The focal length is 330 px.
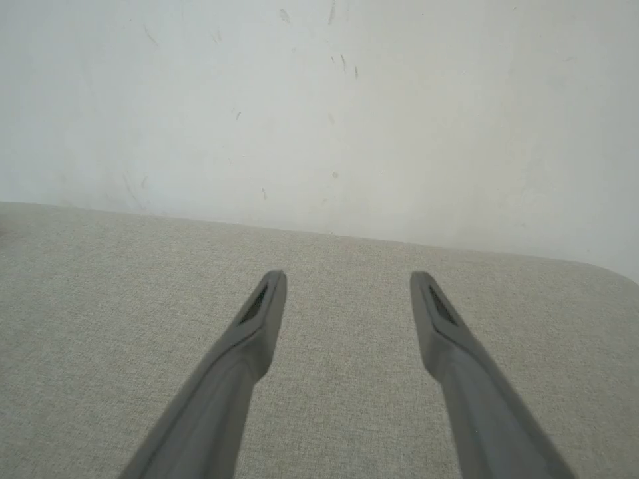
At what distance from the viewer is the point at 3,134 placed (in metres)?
0.62

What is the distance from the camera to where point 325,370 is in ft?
0.83

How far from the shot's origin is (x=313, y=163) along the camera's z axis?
1.703 ft

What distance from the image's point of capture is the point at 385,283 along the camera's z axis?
349 mm

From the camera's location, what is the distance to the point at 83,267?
364 millimetres

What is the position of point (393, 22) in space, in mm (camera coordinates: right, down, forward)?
(89, -267, 392)

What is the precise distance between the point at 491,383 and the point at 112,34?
624 mm

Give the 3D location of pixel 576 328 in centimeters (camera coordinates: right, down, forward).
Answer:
(25.2, 8.9, 29.8)

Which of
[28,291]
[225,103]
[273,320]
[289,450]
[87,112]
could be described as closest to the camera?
[273,320]

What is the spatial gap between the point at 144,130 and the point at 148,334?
1.323ft

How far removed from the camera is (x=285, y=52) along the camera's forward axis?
17.36 inches

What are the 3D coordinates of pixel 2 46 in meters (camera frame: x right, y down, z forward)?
(-0.501, -0.306, 0.527)

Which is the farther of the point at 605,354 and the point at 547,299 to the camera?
the point at 547,299

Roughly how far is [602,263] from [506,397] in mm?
605

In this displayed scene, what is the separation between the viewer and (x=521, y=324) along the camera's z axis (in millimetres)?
300

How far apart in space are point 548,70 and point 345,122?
266mm

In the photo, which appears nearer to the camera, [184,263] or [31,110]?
[184,263]

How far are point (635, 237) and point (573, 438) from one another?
16.68 inches

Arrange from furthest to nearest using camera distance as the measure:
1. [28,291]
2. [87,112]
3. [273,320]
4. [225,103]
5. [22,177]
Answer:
[22,177], [87,112], [225,103], [28,291], [273,320]

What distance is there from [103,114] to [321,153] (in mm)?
366

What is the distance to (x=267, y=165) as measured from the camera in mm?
540

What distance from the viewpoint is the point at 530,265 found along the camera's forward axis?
395 millimetres

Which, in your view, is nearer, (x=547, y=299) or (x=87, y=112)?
(x=547, y=299)
